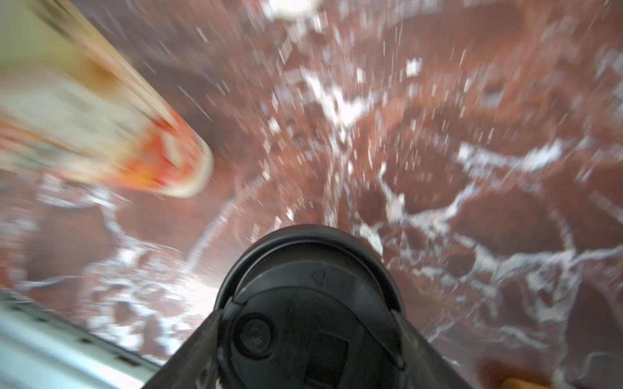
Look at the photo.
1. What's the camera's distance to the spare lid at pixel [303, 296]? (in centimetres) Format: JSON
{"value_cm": 7.5}
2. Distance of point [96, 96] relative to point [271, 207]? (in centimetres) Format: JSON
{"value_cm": 13.1}
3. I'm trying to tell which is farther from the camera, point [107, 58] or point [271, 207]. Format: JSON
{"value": "point [271, 207]"}
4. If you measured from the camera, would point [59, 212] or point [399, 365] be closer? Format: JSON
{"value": "point [399, 365]"}
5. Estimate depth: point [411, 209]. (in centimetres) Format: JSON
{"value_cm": 19.1}
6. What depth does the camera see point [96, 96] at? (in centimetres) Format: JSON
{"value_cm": 9.7}
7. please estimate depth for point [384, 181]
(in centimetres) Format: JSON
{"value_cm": 19.7}
